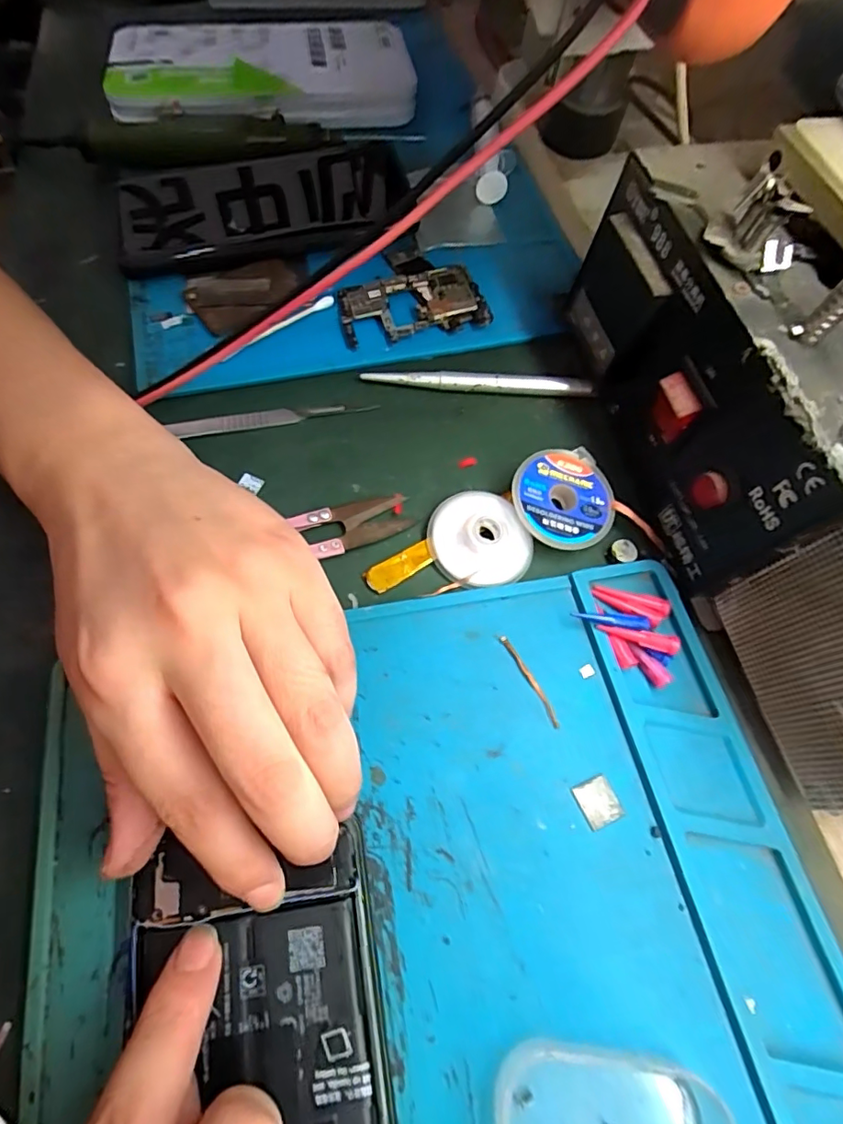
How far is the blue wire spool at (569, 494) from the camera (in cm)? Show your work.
Endpoints: (511, 500), (614, 500)
True size ≈ 4.5 cm
Size in pixels = 614 − 511 = 103 px
Focal length ≈ 530 px
Distance = focal length × true size / size in pixels = 530 × 4.5 / 103 = 23.2 cm
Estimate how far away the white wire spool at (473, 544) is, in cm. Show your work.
Endpoints: (426, 540), (533, 540)
True size ≈ 4.5 cm
Size in pixels = 533 − 426 = 107 px
Distance = focal length × true size / size in pixels = 530 × 4.5 / 107 = 22.3 cm
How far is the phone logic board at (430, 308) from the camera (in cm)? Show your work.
Endpoints: (339, 323), (483, 296)
True size ≈ 7.7 cm
Size in pixels = √((483 − 339)² + (323 − 296)²) = 147 px
Distance = focal length × true size / size in pixels = 530 × 7.7 / 147 = 27.8 cm
